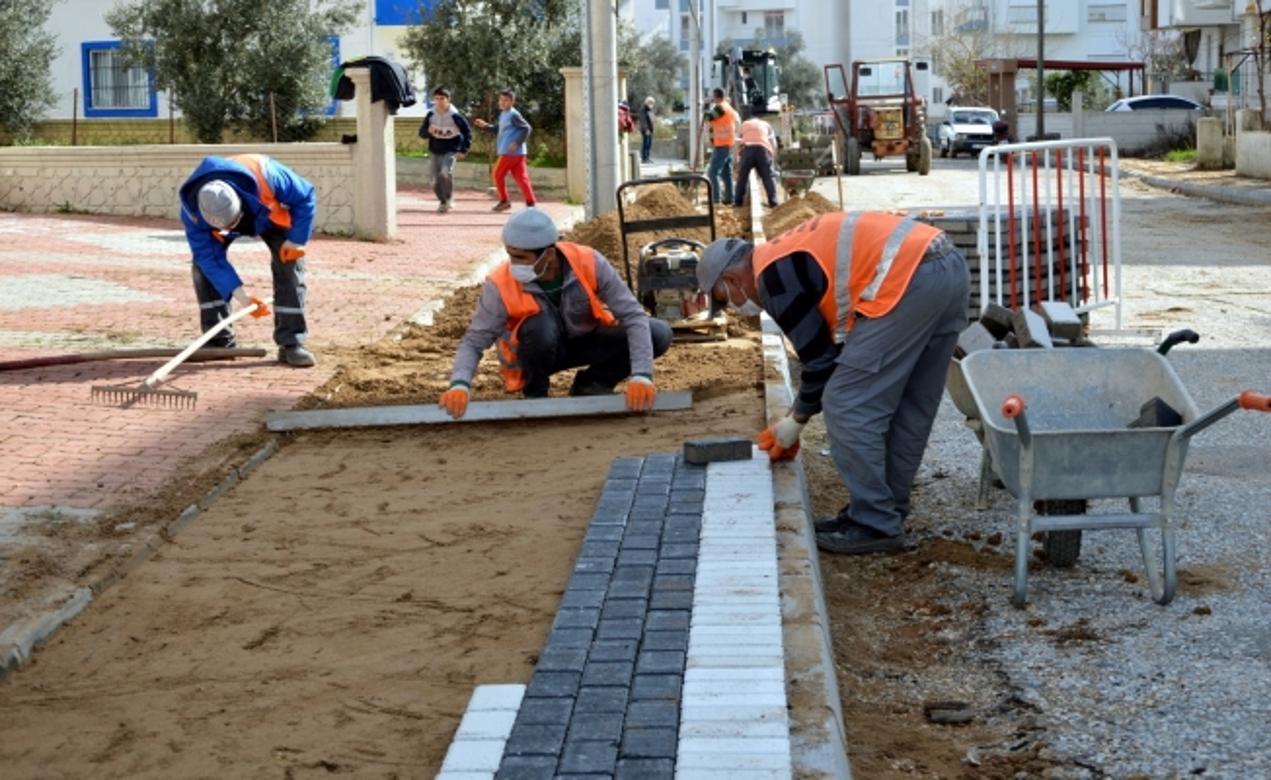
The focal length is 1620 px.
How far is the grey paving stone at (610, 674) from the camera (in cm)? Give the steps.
Edges: (583, 673), (631, 674)
Real size ≈ 12.8 cm
Apparent size = √((631 − 583)² + (674 − 673)²) = 48 px
Depth = focal length × real size ÷ apparent size = 1620 × 12.8 ÷ 48 = 432.0 cm
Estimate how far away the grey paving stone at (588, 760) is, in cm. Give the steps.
Edges: (561, 757), (616, 761)
Real size ≈ 12.5 cm
Apparent size = √((616 − 561)² + (761 − 757)²) = 55 px
Depth = focal length × real size ÷ apparent size = 1620 × 12.5 ÷ 55 = 368.2 cm
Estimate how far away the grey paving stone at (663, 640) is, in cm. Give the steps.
Edges: (642, 640), (687, 640)
Real size ≈ 12.6 cm
Apparent size = 687 − 642 = 45 px
Depth = focal length × real size ÷ apparent size = 1620 × 12.6 ÷ 45 = 453.6 cm
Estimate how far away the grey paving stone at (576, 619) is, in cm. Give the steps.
Edges: (554, 618), (598, 619)
Real size ≈ 13.2 cm
Apparent size = √((598 − 554)² + (619 − 618)²) = 44 px
Depth = focal length × real size ÷ apparent size = 1620 × 13.2 ÷ 44 = 486.0 cm
